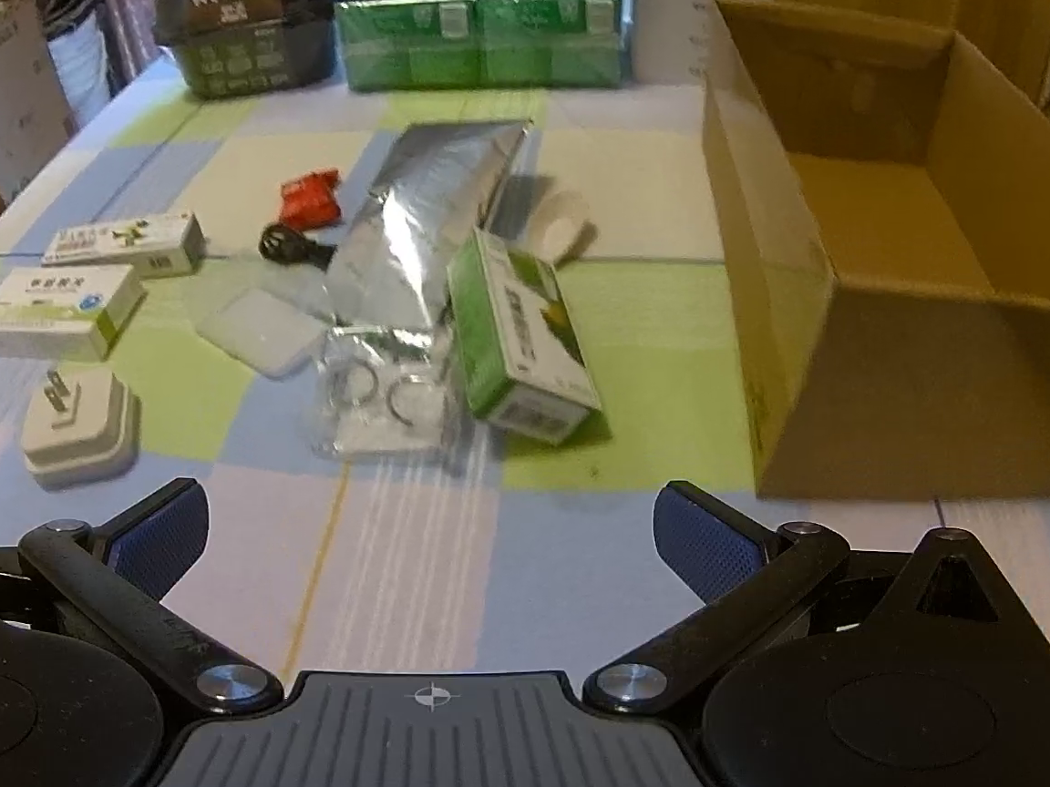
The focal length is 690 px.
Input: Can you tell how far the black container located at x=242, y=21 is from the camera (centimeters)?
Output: 60.3 centimeters
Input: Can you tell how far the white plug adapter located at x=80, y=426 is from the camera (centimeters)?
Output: 32.5 centimeters
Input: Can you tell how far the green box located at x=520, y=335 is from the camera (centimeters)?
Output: 31.7 centimeters
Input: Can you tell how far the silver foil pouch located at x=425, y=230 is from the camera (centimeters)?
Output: 40.0 centimeters
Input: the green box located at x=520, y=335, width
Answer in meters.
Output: 0.053 meters
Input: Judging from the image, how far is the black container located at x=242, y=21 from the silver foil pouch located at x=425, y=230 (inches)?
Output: 14.3 inches
